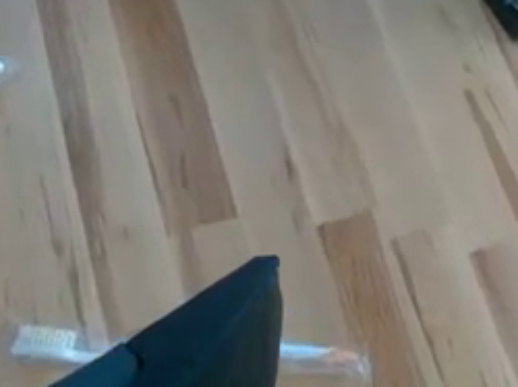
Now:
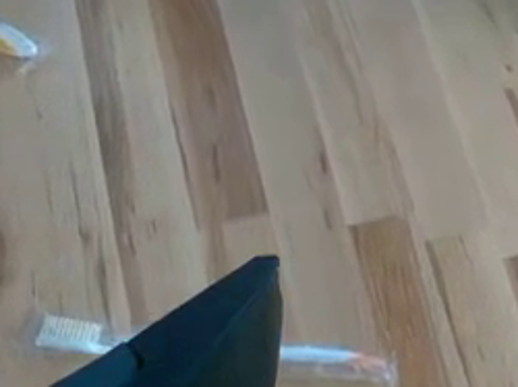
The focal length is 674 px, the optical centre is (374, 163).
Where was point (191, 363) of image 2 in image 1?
on the gripper
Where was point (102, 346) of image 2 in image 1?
[78, 352]
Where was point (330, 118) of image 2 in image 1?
[295, 124]
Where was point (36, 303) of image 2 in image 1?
[10, 313]
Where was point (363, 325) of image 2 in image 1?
[334, 321]
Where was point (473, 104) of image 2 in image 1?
[433, 105]
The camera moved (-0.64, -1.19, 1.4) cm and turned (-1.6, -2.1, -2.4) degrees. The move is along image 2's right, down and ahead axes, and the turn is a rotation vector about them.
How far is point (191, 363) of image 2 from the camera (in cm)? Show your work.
In image 1: it moves with the camera, so can't triangulate
Depth ≈ 6.9 cm
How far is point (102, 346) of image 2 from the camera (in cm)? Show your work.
In image 1: (78, 352)
Lens distortion: small
With the camera's turn undone = (78, 352) rotated by (1.6, 2.1, 2.4) degrees = (102, 317)
Parallax in y = 317 - 346 = -29 px
Pixels from centre = 317 - 163 = 154 px
Depth = (focal length · move down - pixels from centre · move ahead) / parallax = (674 · (-1.19) - 154 · 1.4) / (-29) = (-802.06 - 215.6) / (-29) = -1017.66 / (-29) = 35.1 cm
